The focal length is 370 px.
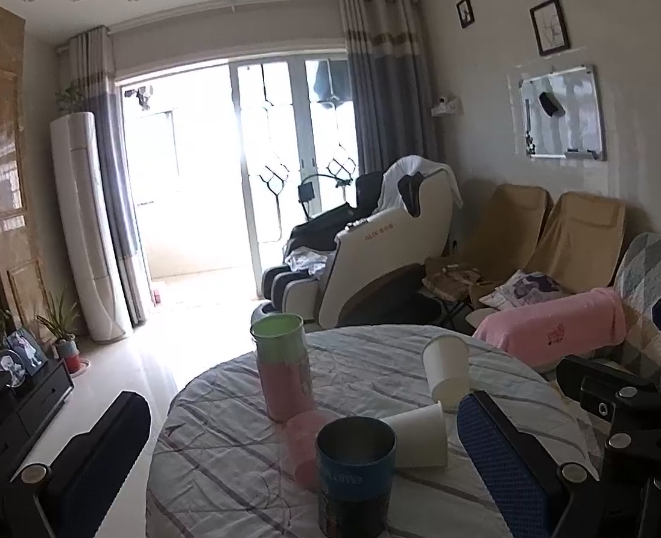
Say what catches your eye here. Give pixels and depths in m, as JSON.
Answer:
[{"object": "white paper cup", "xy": [418, 436], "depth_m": 0.336}, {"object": "tall pink-and-green tumbler", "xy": [284, 367], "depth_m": 0.436}, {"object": "small pink cup", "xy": [304, 446], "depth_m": 0.342}, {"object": "blue metal cup", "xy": [356, 479], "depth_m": 0.244}]

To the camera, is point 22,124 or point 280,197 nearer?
point 22,124

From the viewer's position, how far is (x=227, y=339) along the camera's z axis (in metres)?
2.375

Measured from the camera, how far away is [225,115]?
119.78 inches

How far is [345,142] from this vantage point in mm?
3011

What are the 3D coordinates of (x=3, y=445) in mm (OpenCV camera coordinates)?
(-1373, 739, 972)

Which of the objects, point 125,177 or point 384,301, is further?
point 125,177

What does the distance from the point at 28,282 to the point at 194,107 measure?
210.0 cm

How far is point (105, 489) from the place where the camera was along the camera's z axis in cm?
7.1

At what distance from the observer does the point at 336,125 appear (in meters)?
2.992

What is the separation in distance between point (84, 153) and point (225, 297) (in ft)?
5.569

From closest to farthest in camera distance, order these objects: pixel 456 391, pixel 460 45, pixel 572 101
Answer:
pixel 456 391 < pixel 572 101 < pixel 460 45

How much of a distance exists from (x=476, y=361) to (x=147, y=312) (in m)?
2.834

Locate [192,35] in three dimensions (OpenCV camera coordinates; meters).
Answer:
(-1.071, -1.908, 2.430)

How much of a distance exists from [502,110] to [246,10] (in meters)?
2.101

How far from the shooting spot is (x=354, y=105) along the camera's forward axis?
2682mm

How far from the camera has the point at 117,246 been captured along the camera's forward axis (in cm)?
255.6

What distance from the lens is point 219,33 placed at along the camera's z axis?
97.11 inches
